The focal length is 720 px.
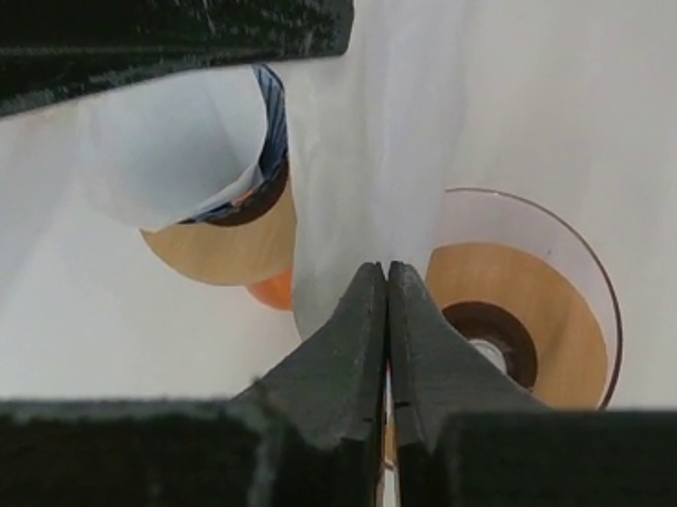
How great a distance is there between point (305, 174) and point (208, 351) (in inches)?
15.23

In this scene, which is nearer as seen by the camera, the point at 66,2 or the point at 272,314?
the point at 66,2

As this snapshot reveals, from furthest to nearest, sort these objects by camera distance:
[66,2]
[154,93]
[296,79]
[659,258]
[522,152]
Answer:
[522,152] > [659,258] > [154,93] > [296,79] > [66,2]

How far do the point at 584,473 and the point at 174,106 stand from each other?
1.017ft

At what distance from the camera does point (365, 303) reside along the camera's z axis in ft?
0.393

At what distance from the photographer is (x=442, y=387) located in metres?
0.085

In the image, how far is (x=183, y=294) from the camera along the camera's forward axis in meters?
0.536

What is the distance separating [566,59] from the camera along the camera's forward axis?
20.98 inches

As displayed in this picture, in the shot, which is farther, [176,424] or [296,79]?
[296,79]

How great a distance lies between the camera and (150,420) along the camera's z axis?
37 mm

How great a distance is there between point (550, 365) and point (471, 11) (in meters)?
0.349

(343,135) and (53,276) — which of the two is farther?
(53,276)

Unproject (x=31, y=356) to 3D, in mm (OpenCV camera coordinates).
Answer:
(-225, 74, 546)

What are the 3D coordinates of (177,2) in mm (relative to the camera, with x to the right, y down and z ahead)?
(-25, -39, 109)

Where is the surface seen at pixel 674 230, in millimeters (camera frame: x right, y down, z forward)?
(226, -16, 471)

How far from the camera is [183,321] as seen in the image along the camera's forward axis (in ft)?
1.734

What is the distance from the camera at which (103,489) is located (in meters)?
0.035

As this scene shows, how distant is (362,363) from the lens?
0.309ft

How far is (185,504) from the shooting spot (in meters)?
0.034

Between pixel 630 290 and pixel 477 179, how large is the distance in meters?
0.132

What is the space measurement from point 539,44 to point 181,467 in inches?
22.07

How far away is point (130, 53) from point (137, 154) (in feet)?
0.698

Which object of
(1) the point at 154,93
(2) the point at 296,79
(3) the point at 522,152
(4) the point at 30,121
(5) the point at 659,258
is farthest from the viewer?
(4) the point at 30,121
